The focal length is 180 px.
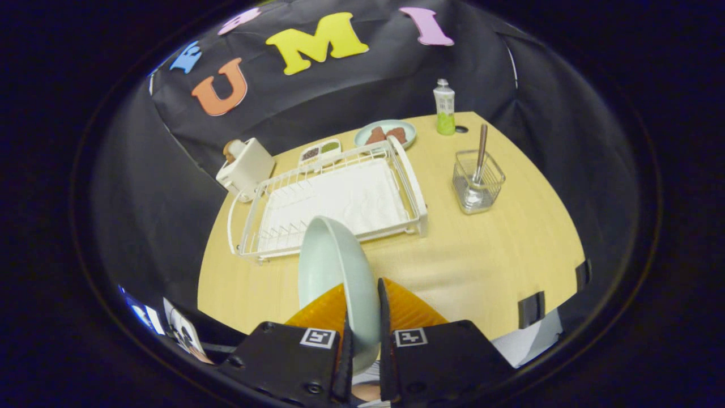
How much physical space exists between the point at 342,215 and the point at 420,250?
0.190 m

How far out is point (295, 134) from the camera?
712 millimetres

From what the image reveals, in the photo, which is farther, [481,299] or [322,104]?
[322,104]

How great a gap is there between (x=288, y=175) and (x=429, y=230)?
407 mm

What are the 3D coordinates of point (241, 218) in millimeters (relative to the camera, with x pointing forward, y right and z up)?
(522, -440, -40)

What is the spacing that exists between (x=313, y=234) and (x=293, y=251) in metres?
0.127

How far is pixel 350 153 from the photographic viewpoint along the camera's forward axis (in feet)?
1.540

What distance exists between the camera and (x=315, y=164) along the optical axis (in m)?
0.487

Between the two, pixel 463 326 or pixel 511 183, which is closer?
pixel 463 326

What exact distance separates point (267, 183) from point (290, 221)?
163mm

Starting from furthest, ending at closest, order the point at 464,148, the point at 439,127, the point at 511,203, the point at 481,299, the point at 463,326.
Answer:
the point at 439,127
the point at 464,148
the point at 511,203
the point at 481,299
the point at 463,326

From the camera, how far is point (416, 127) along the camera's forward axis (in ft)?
1.873

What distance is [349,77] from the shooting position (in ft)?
1.711

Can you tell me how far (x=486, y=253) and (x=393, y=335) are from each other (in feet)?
0.925

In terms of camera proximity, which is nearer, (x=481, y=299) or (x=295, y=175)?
(x=481, y=299)

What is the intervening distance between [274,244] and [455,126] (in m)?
0.690

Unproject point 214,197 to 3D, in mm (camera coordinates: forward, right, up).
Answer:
(798, -913, 75)

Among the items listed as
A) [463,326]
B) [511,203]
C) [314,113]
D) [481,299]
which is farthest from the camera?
[314,113]

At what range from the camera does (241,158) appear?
447 mm

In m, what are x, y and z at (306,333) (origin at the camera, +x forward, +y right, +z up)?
(0.062, -0.029, -0.068)

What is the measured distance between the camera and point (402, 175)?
0.402 m

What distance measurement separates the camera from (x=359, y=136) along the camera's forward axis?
57.3 centimetres

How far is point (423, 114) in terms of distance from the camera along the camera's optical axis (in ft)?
2.249
